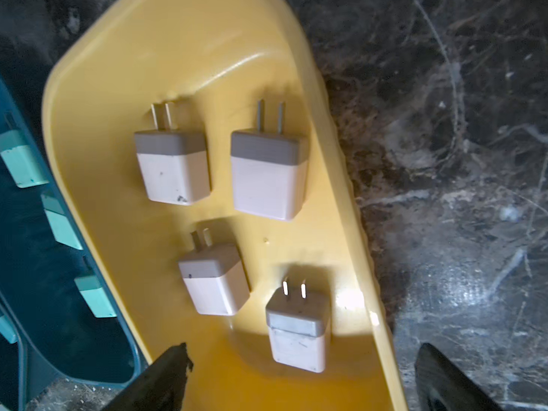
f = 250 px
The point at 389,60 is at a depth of 12.9 cm.
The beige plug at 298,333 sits 16.6 cm from the camera.
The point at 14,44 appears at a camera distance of 24.2 cm.
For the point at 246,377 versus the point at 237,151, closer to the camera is the point at 237,151.
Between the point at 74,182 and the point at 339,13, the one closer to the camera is the point at 339,13.
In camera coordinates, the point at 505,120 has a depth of 11.4 cm.
